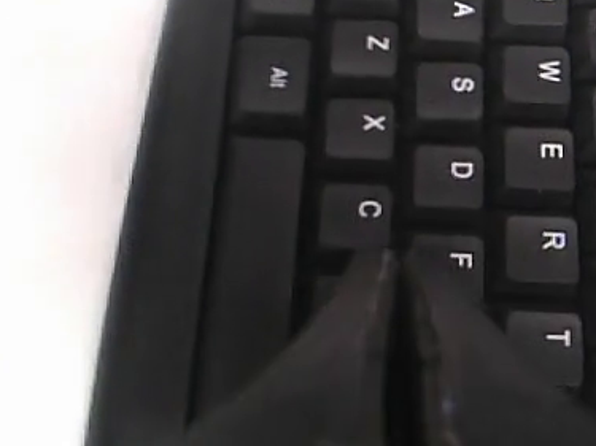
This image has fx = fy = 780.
Pointing the fingers straight at the keyboard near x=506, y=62 calls for a shift of 0.025 m right and 0.027 m up.
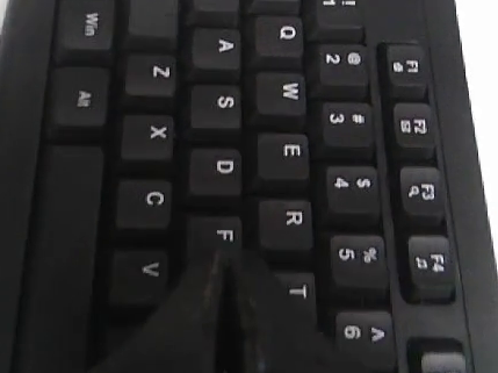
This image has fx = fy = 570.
Pointing the fingers straight at the keyboard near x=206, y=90 calls for a shift of 0.005 m left and 0.035 m up.
